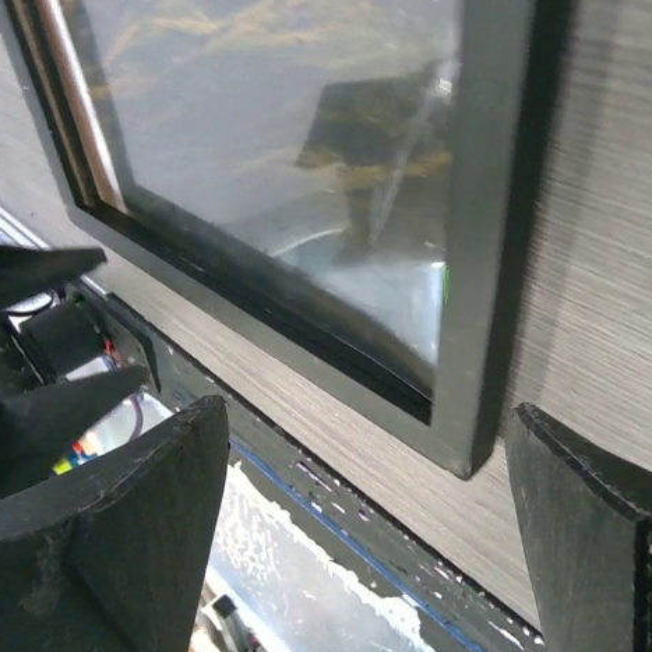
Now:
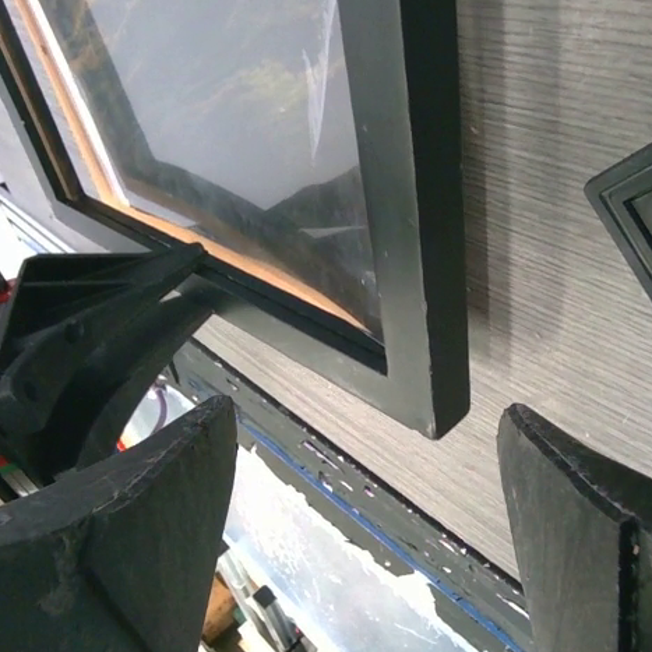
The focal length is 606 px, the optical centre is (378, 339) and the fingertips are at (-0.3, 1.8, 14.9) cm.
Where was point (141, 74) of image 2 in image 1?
[177, 120]
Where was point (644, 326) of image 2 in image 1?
out of view
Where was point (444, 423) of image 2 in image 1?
[473, 468]
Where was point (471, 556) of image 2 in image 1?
[466, 584]
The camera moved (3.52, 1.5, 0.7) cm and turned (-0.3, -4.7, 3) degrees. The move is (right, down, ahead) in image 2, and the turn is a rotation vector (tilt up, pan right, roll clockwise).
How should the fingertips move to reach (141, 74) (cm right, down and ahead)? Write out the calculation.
Same point in image 1: (177, 120)
Lens distortion: small
Without the rotation = (177, 120) rotated by (0.3, 4.7, -3) degrees = (220, 131)
Parallax in x = 220 - 141 = 79 px
Pixels from centre = 220 - 378 = -158 px
Depth = (focal length × move right - pixels from centre × move ahead) / parallax = (606 × 3.52 - (-158) × 0.7) / 79 = (2133.12 - (-110.6)) / 79 = 2243.72 / 79 = 28.4 cm
Right of the camera ≈ -11.2 cm
Down from the camera ≈ -12.6 cm
From the fingertips = (right, down, depth) - fingertips = (-11.2, -12.6, 28.4) - (-0.3, 1.8, 14.9) = (-10.9, -14.4, 13.5) cm
Between the fingers? no
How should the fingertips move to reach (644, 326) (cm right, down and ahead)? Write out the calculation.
Same point in image 1: out of view, so can't triangulate
Depth ≈ 17.1 cm
Right of the camera = (x - centre x) × depth / focal length = (644 - 378) × 17.1 / 606 = 7.5 cm
Down from the camera = (y - centre y) × depth / focal length = (326 - 339) × 17.1 / 606 = -0.4 cm
From the fingertips = (right, down, depth) - fingertips = (7.5, -0.4, 17.1) - (-0.3, 1.8, 14.9) = (7.8, -2.2, 2.2) cm
Between the fingers? no
